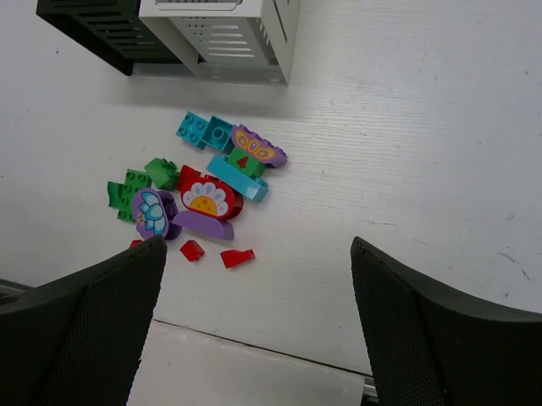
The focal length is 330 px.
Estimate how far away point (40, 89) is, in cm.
45.9
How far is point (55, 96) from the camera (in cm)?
45.2
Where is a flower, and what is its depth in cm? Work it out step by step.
Pixel: (206, 198)
Opposite edges: (202, 212), (211, 183)
Size in the image = √((211 - 202)² + (212 - 183)²) = 30 px
Physical size ≈ 3.3 cm
Distance from the camera = focal length × physical size / size in the image = 330 × 3.3 / 30 = 36.3 cm
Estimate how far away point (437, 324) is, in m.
0.071
